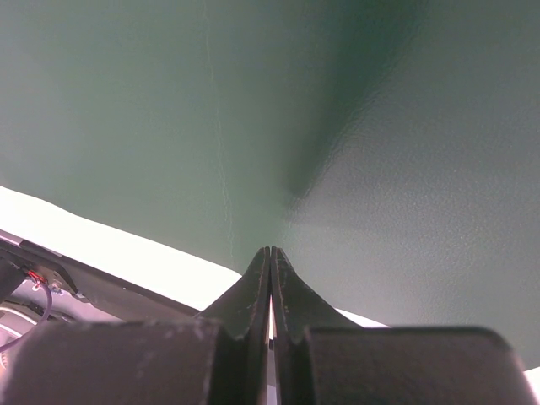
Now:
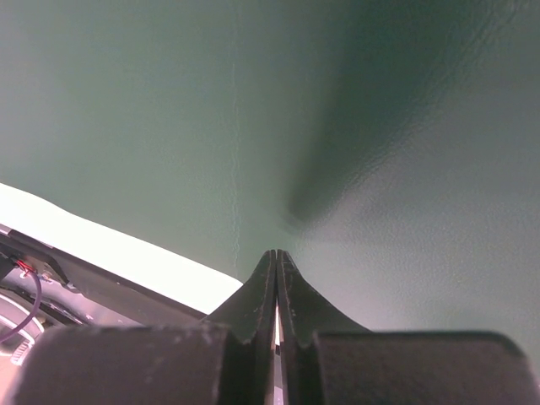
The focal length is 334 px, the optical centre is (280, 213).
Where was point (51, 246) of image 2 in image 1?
[60, 255]
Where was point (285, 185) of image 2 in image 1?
[272, 164]
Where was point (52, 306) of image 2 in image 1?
[62, 317]
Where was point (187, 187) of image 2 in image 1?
[180, 176]
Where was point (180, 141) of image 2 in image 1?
[169, 127]
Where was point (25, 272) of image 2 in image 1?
[37, 283]
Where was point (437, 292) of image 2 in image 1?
[432, 271]
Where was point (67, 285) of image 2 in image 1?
[76, 295]
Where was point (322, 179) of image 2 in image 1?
[306, 155]
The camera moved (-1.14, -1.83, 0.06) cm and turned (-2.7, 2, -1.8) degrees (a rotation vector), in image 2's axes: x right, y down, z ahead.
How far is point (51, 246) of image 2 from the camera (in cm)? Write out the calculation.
In image 1: (60, 255)
Lens distortion: too large to triangulate
Depth ~ 37.2 cm
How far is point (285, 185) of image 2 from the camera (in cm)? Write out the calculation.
In image 1: (272, 164)
Lens distortion: small
Corrected for the turn = (272, 164) rotated by (2.7, -2, 1.8) degrees = (262, 147)
Shift in y = 147 - 185 = -38 px
Pixels from centre = 147 - 213 = -66 px
Depth = (focal length * move down - pixels from centre * move ahead) / shift = (334 * (-1.83) - (-66) * 0.06) / (-38) = (-611.22 - (-3.96)) / (-38) = -607.26 / (-38) = 16.0 cm
